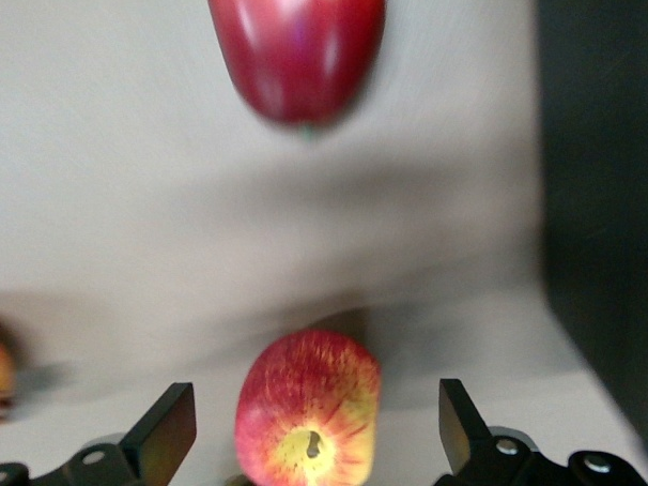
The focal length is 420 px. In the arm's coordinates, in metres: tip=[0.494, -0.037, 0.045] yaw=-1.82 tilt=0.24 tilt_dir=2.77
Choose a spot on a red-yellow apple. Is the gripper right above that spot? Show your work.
Red-yellow apple: pixel (307, 405)
Where the gripper would land: (323, 361)
Error right in the picture ≈ -0.006 m
Error up in the picture ≈ -0.011 m
Picture right, in the arm's axes = (cos(yaw), sin(yaw)) = (cos(-1.82), sin(-1.82)) = (-0.247, -0.969)
Picture up, in the arm's axes = (-sin(yaw), cos(yaw)) = (0.969, -0.247)
Move = error right × picture right + error up × picture up = -0.006 × (-0.247, -0.969) + (-0.011) × (0.969, -0.247) = (-0.009, 0.009) m
New position = tip + move = (0.494, -0.037) + (-0.009, 0.009) = (0.485, -0.028) m
Distance to move = √((-0.009)² + 0.009²) = 0.013 m
Lined up (within 0.02 m)? 0.013 < 0.02, so yes
